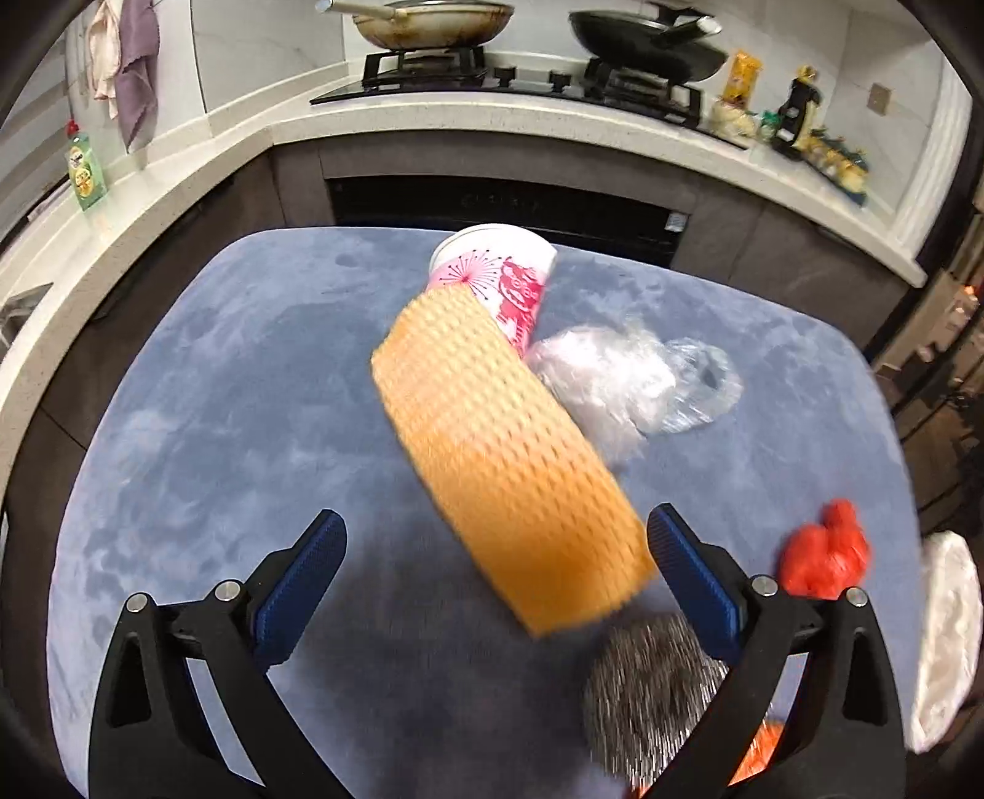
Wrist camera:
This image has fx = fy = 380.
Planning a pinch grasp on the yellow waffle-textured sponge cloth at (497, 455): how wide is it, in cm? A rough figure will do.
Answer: 6 centimeters or so.
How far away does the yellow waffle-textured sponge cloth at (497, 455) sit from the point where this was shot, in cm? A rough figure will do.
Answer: Around 13 centimeters.
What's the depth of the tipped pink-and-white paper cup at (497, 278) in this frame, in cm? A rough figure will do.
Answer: Close to 17 centimeters.
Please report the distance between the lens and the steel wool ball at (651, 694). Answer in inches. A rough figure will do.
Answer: About 4 inches from the camera.
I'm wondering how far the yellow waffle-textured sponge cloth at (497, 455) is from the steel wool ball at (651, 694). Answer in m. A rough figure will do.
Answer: Around 0.11 meters, point to point.
